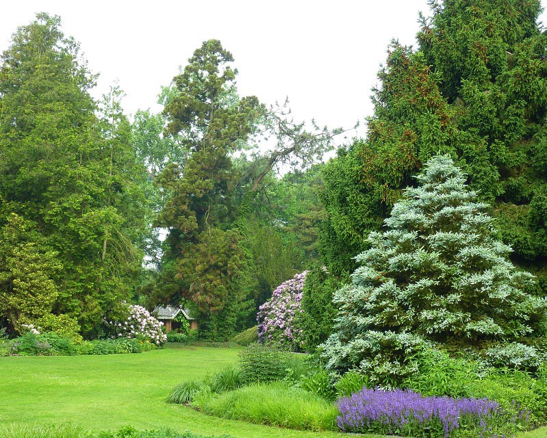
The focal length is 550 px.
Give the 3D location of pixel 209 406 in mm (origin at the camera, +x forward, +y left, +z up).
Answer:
(9305, 1078, -3170)

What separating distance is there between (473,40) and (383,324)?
6.54 meters

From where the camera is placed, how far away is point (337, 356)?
9.07 meters

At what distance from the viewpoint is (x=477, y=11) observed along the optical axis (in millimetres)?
12016

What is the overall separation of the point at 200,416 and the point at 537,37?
10.1 meters

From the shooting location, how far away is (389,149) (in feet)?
36.7

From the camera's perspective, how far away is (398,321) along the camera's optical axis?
8914 millimetres

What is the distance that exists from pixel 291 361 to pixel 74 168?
673 inches

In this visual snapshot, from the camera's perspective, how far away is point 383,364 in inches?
334

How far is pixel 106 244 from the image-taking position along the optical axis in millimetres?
27312

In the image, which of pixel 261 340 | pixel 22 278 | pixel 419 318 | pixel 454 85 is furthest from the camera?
pixel 261 340

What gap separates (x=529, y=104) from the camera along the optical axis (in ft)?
37.2

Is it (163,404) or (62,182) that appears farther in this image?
(62,182)

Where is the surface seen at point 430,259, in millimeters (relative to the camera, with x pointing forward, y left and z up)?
(9086, -2592, -673)

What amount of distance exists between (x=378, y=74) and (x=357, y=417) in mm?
8233

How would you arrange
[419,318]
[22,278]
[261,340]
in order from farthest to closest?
[261,340] > [22,278] > [419,318]

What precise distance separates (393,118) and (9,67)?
21.2 m

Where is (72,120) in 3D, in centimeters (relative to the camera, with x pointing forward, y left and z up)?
(2641, 967, 472)

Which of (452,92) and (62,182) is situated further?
(62,182)

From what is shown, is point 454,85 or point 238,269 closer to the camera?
point 454,85

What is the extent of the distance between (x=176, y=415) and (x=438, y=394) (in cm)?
430

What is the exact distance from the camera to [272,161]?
36875mm

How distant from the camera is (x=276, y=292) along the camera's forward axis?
91.9ft
